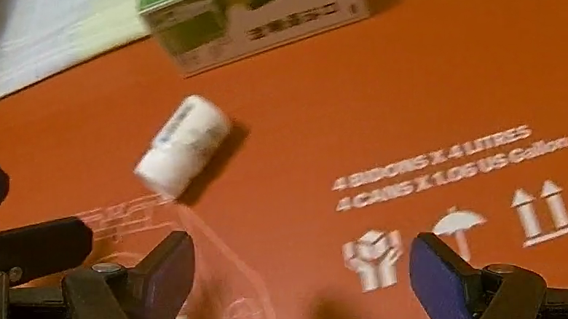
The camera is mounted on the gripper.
required jaw opening for the small white tube: 27 mm
the small white tube depth estimate: 256 mm
the small white tube tip-to-tip length: 51 mm
